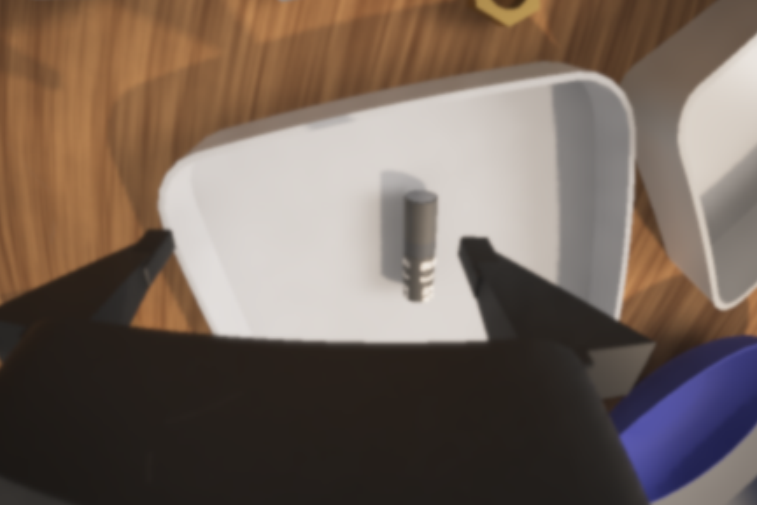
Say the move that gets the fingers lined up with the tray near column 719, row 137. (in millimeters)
206 right; 27 up
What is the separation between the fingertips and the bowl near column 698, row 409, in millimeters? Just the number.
377
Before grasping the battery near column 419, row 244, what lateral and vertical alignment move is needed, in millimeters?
40 right; 27 down
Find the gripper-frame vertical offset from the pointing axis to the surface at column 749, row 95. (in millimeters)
53 up
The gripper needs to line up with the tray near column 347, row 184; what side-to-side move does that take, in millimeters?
10 right
